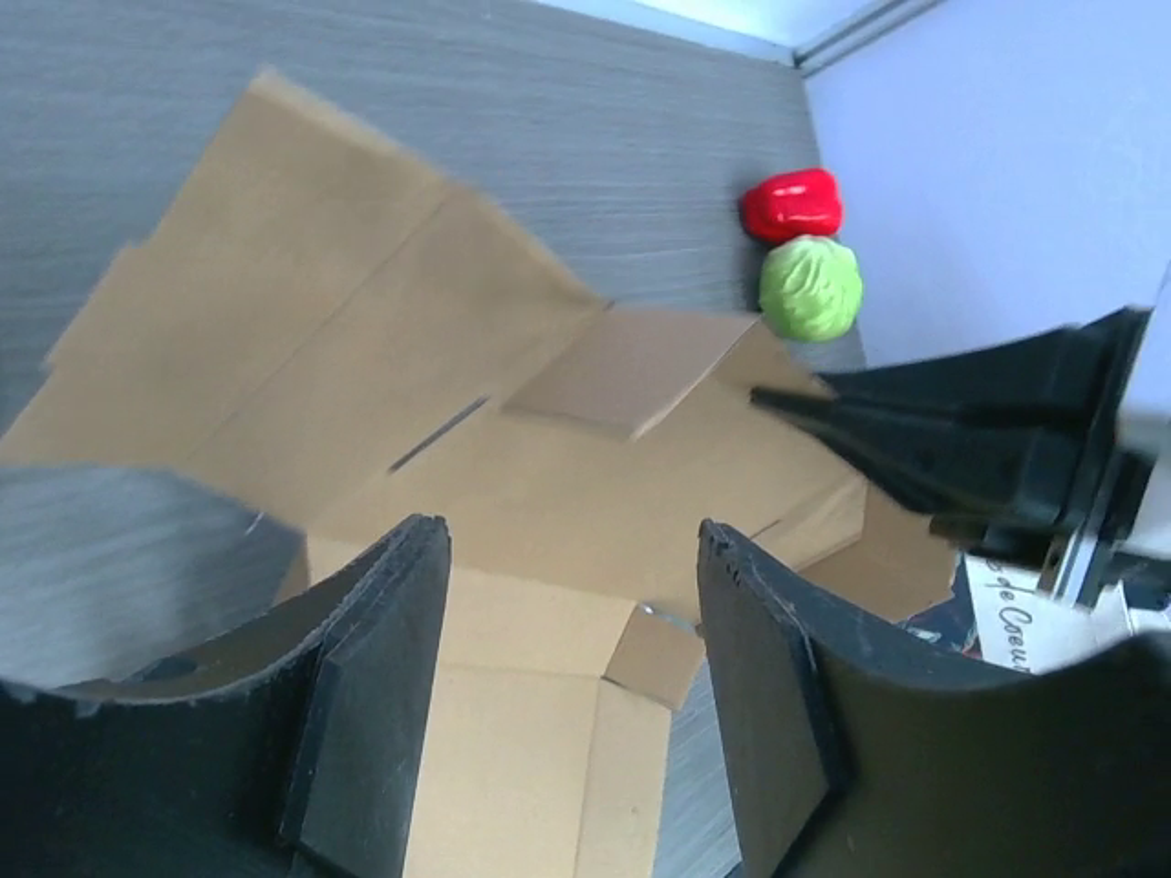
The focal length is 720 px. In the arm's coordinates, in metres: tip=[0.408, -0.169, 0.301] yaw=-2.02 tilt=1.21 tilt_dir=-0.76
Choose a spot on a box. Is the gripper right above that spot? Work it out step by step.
Box: at (335, 339)
Where the gripper would land: (222, 574)
Offset right in the picture ≈ -0.015 m (as if seen from straight overhead; perspective puts the point's pixel right of the landing spot)
Offset up in the picture ≈ 0.070 m
Picture right, in the arm's axes = (cos(yaw), sin(yaw)) = (cos(-2.02), sin(-2.02)) = (-0.434, -0.901)
Picture up, in the arm's axes = (-sin(yaw), cos(yaw)) = (0.901, -0.434)
Move = offset right × picture right + offset up × picture up = -0.015 × (-0.434, -0.901) + 0.070 × (0.901, -0.434) = (0.070, -0.017) m
Goal = tip + move = (0.408, -0.169) + (0.070, -0.017) = (0.478, -0.186) m
Length of the move = √(0.070² + (-0.017)²) = 0.072 m
Lined up (within 0.02 m)? 0.072 ≥ 0.02, so no
